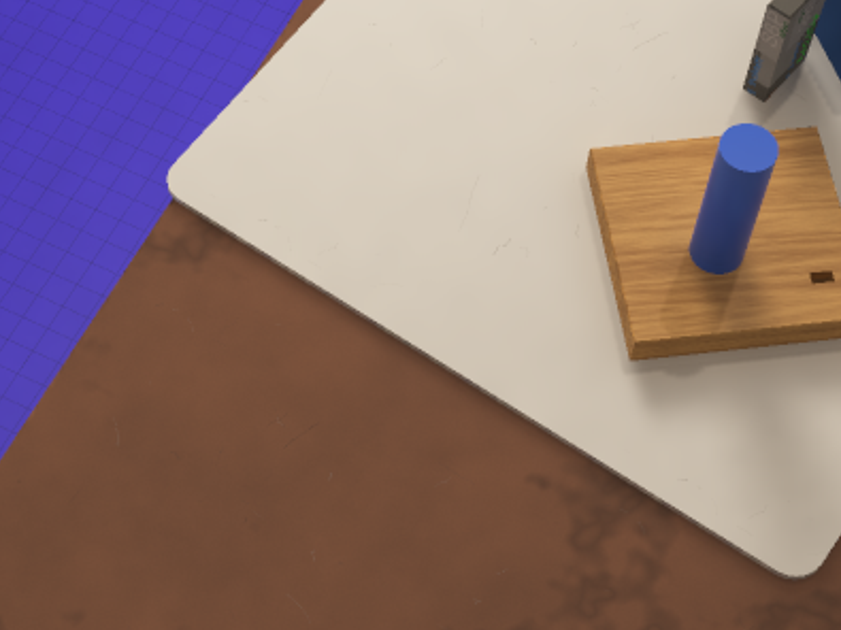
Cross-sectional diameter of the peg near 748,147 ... 2.0 centimetres
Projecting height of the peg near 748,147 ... 6.6 centimetres
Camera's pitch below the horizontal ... 59°
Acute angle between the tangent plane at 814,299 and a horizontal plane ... 0°
